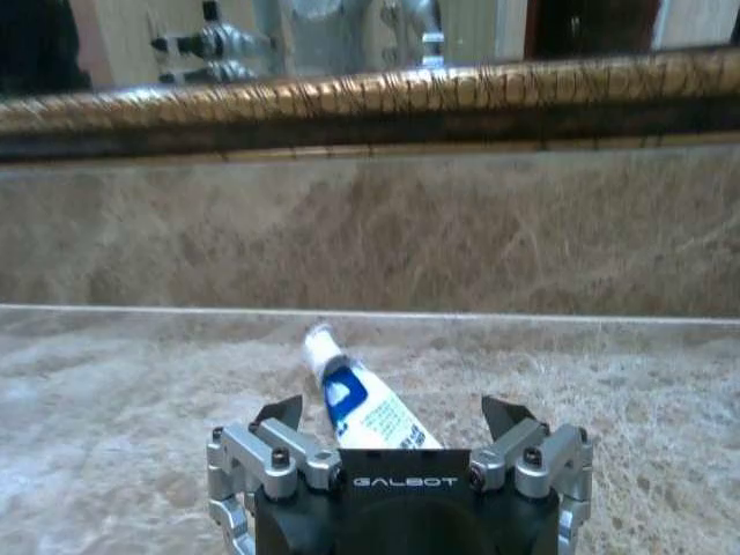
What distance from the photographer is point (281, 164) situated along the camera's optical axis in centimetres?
36.5

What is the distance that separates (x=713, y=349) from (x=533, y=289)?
0.151 metres

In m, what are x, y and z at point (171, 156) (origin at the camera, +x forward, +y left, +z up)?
(0.378, 0.202, 0.097)

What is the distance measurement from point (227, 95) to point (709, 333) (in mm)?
469

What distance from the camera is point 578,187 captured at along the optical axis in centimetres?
33.8

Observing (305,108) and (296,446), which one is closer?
(296,446)

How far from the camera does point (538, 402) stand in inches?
11.51

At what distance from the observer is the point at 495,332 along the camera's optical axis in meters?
0.364

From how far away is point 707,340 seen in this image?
0.336m

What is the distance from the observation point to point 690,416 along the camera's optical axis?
271mm

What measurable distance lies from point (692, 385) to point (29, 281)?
0.682 m

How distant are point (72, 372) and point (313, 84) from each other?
30.4 centimetres

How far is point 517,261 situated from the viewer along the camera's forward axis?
365 mm

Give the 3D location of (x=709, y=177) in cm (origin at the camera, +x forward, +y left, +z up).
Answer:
(32.0, -29.0, 7.0)

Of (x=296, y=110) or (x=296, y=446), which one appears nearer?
(x=296, y=446)

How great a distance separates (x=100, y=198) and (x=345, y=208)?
267mm

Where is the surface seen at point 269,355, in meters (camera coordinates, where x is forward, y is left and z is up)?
(0.357, 0.097, -0.050)

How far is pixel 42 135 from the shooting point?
380 millimetres

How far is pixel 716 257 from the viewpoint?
339mm

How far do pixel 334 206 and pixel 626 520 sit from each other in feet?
0.949

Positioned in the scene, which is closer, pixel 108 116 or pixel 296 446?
pixel 296 446
